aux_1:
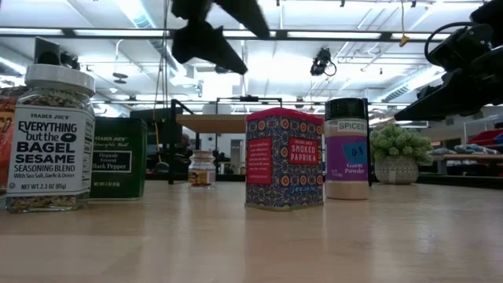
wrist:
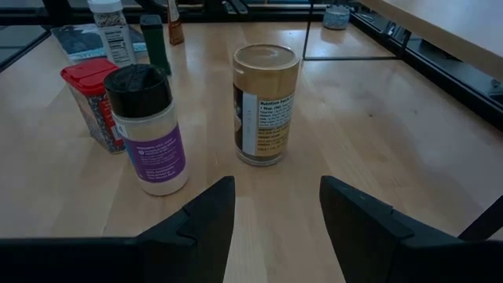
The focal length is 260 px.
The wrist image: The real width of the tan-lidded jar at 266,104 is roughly 55 mm.
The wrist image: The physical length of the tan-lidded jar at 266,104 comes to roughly 121 mm.
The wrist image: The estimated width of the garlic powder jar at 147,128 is 44 mm.
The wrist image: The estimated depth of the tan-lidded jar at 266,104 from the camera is 224 mm.
